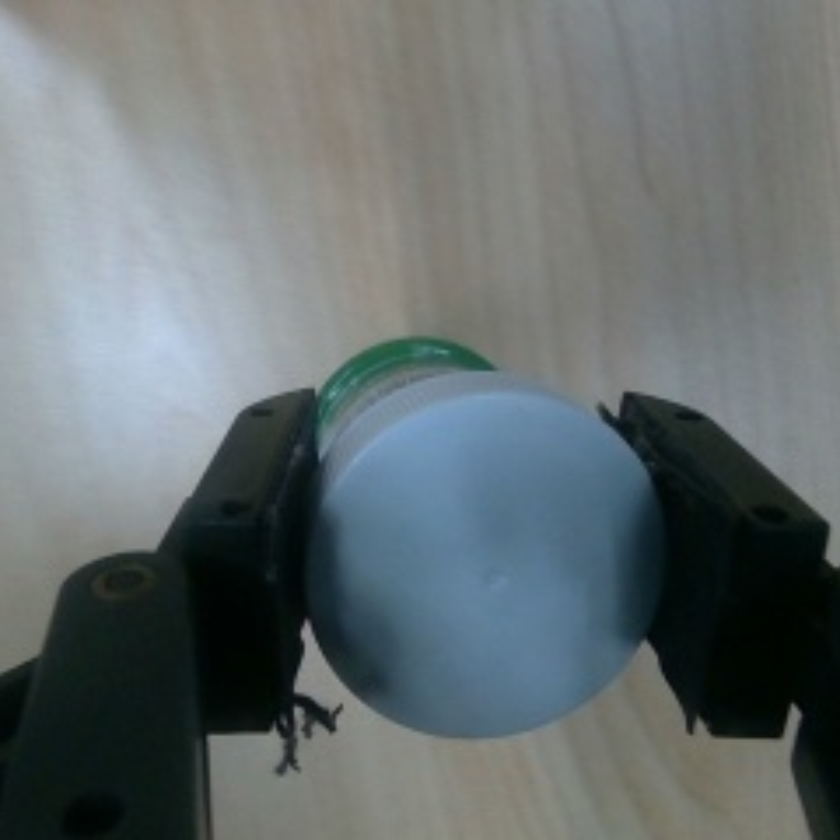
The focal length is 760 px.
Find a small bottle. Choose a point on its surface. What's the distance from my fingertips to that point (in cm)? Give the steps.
Where the fingertips would meet: at (450, 463), depth ≈ 11.2 cm
Small bottle: at (488, 561), depth ≈ 8.2 cm
Ahead = object depth − fingertip depth = 8.2 − 11.2 = -3.0 cm
Right of the fingertips ≈ 0.2 cm
Down from the fingertips ≈ 0.9 cm
Distance = √(ahead² + right² + down²) = √((-3.0)² + 0.2² + 0.9²) = 3.1 cm
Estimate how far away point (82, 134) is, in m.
0.183
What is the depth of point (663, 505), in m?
0.087
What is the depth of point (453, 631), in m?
0.083
